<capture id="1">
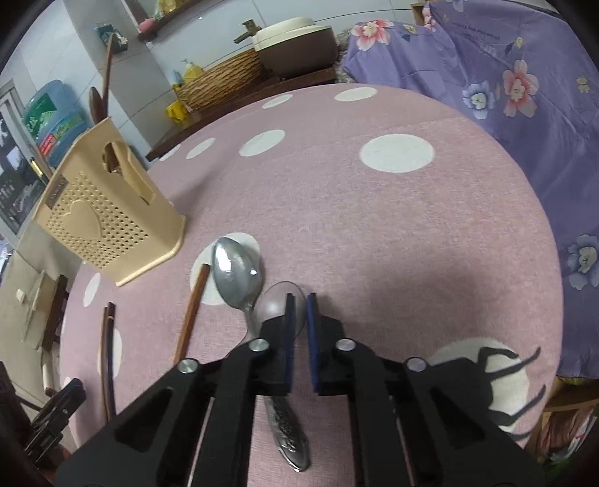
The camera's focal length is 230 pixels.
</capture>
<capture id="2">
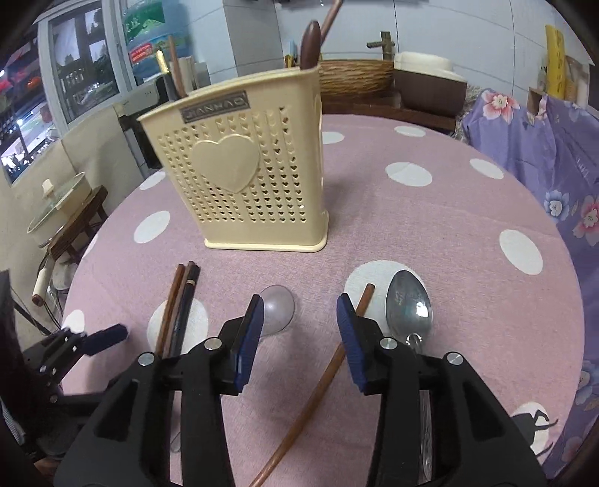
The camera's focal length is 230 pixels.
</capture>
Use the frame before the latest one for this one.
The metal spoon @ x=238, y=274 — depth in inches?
Approx. 5.4 inches.
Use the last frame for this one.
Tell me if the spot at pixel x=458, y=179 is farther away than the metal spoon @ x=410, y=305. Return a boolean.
True
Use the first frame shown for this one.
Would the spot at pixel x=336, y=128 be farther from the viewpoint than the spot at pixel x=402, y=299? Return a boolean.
True
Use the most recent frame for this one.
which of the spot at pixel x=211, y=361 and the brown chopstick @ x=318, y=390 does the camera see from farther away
The brown chopstick @ x=318, y=390.
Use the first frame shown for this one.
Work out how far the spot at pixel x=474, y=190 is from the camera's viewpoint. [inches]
Approx. 5.1 inches.
